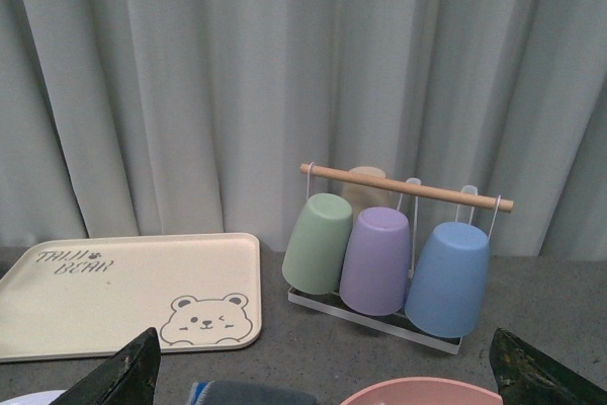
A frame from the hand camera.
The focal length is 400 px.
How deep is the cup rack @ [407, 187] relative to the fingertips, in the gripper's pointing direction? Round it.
38 cm forward.
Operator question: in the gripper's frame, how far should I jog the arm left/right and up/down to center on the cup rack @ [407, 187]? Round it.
The gripper should go 14 cm right and 11 cm down.
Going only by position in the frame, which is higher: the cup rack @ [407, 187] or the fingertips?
In the frame, the cup rack @ [407, 187] appears higher than the fingertips.
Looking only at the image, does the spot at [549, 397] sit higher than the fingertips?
No.
